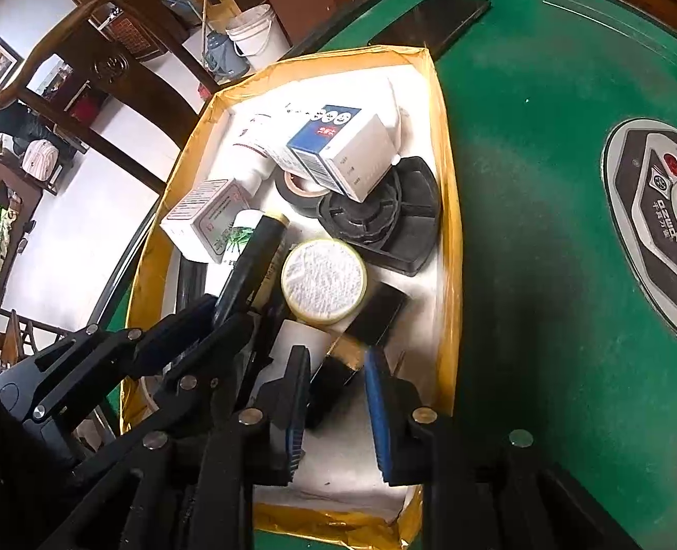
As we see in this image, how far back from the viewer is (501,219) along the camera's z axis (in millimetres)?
165

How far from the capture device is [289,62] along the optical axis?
19.7 centimetres

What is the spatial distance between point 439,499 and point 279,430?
1.73 inches

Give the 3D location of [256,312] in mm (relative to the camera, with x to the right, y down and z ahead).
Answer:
(-41, 19, 154)

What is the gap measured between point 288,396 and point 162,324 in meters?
0.080

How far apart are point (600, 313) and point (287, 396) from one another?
165 millimetres

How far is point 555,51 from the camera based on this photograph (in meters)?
0.191

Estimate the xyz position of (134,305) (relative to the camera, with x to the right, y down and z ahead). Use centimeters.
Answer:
(-13.3, 2.0, 17.6)

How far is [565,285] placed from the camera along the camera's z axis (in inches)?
5.60

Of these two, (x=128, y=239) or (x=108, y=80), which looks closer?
(x=108, y=80)

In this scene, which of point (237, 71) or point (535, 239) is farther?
point (237, 71)

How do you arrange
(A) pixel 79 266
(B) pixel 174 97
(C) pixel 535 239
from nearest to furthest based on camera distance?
(C) pixel 535 239
(B) pixel 174 97
(A) pixel 79 266

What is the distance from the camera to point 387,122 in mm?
169

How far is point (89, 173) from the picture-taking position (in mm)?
2060

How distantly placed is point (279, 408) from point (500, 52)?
31.4 cm

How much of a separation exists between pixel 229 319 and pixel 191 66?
86.4 centimetres

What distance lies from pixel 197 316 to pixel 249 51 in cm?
187.6

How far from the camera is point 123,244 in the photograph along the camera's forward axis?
1.476 metres

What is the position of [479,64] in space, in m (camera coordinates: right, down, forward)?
(0.121, -0.179, 0.208)

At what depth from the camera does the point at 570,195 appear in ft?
0.508

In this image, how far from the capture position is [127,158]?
0.546m

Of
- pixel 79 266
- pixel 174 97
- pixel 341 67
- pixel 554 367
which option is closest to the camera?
pixel 554 367

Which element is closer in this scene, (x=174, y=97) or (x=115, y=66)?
(x=115, y=66)
